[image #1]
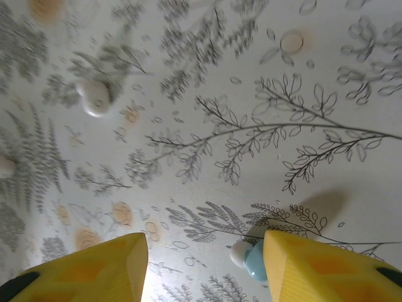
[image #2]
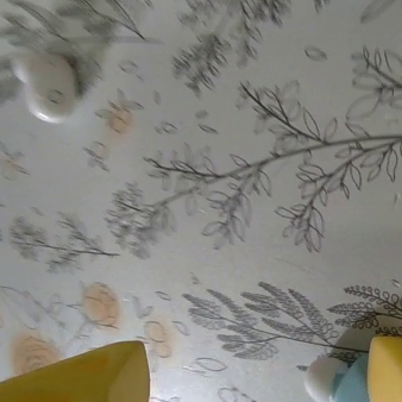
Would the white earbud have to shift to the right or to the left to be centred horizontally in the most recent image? right
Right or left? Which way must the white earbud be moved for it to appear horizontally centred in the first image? right
